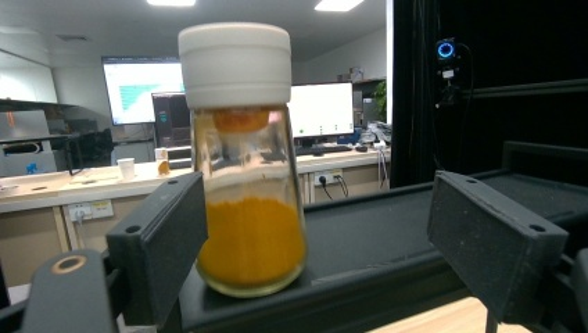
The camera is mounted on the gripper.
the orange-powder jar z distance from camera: 13.5 centimeters
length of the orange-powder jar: 12.1 centimeters
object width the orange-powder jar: 4.7 centimeters
